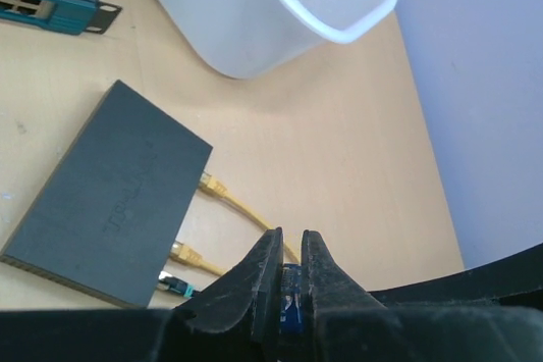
(1) What's your best estimate of how long the small black box at (x=98, y=229) is?
Solution: around 156 millimeters
(2) Judging by the image, how wide do you think the small black box at (x=98, y=229) is?
Solution: around 96 millimeters
